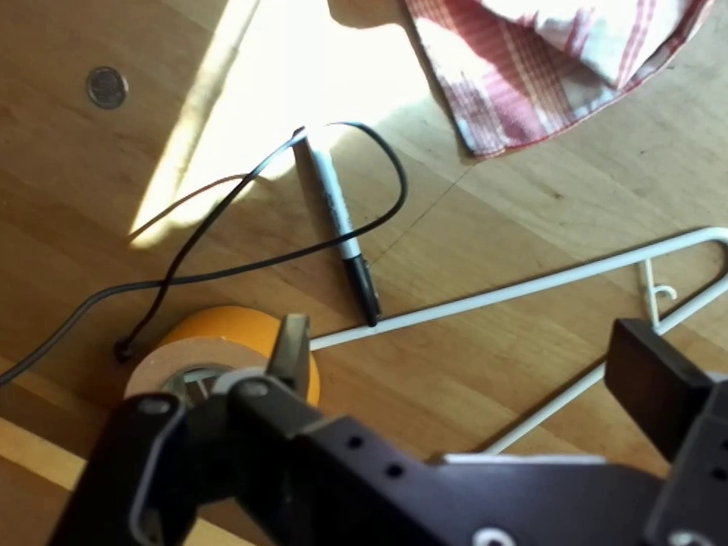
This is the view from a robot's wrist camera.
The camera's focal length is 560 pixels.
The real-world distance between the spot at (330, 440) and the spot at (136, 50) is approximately thirty-one centimetres.
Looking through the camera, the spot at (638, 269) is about thirty-five centimetres away.
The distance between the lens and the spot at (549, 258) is thirty-five centimetres.
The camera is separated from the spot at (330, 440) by nine centimetres.
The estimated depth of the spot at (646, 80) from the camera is thirty-two centimetres.
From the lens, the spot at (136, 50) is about thirty-three centimetres away.
